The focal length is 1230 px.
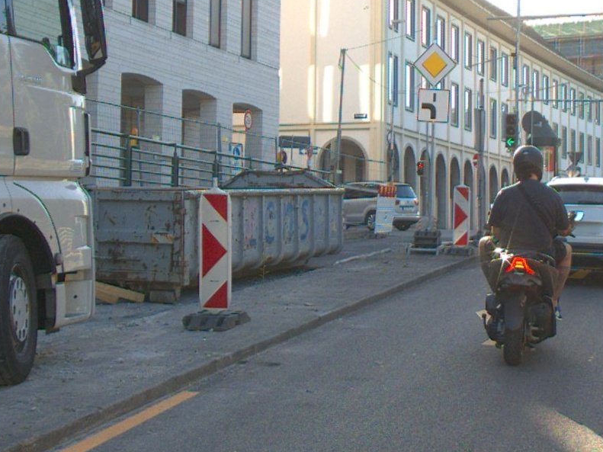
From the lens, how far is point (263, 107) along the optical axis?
40.4 m

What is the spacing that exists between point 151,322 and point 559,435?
210 inches

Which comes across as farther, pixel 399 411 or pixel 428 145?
pixel 428 145

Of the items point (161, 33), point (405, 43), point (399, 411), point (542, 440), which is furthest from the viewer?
point (405, 43)

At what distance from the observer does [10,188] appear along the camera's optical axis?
8.29m

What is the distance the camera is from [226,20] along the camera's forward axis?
37852mm

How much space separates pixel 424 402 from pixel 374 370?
139 cm

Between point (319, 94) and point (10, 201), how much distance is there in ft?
151

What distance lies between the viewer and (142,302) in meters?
14.6

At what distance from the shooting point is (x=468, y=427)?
291 inches

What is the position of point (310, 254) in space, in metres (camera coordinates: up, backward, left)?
(-0.42, -19.28, -0.15)

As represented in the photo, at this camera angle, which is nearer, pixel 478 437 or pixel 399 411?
pixel 478 437

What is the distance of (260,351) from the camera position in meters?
10.3

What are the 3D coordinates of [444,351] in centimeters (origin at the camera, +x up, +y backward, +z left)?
(-102, -1060, -123)

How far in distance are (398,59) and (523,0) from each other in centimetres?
2401

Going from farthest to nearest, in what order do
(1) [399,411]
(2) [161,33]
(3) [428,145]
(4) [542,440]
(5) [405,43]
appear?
1. (3) [428,145]
2. (5) [405,43]
3. (2) [161,33]
4. (1) [399,411]
5. (4) [542,440]

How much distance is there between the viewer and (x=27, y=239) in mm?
8680

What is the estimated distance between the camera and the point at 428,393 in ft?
27.9

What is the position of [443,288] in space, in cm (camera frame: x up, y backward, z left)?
(-79, -1619, -187)

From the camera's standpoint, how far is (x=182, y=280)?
47.9 ft

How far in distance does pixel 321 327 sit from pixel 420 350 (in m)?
1.69

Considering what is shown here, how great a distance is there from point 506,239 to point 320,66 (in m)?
44.5

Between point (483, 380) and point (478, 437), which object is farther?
point (483, 380)
